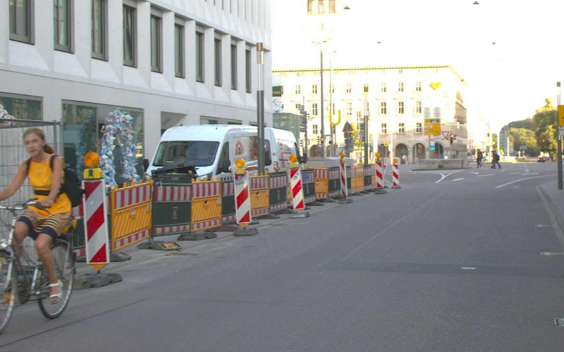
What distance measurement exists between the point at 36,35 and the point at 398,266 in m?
16.1

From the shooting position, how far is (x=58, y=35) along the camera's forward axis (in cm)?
2915

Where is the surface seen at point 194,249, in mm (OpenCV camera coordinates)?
(-1519, 1255, 19500)

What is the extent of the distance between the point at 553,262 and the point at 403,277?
339cm

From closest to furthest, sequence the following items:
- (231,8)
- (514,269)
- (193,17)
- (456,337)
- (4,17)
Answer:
(456,337)
(514,269)
(4,17)
(193,17)
(231,8)

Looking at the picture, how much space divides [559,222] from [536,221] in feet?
1.74

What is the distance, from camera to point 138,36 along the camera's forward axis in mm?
36399

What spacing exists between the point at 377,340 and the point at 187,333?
161 centimetres

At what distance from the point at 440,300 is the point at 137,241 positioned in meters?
7.03

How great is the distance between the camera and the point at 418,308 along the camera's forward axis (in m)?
11.4

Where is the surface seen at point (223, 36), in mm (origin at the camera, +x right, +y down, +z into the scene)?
(-2311, -5478, 44392)

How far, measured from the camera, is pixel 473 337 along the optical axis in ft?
31.4

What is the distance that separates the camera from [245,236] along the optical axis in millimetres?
22028

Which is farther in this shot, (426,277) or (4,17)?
(4,17)

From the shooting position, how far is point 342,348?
896 centimetres

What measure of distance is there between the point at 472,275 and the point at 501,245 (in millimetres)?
4870

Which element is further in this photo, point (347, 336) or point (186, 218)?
point (186, 218)

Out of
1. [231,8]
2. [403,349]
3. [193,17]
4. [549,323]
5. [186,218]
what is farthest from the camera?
[231,8]

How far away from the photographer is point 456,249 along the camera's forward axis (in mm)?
18668

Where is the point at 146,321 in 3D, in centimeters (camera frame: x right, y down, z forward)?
(-122, 130, 1016)

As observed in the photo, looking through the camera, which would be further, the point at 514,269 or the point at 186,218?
the point at 186,218

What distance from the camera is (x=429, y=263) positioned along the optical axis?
16.2m

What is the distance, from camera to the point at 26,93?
2744cm
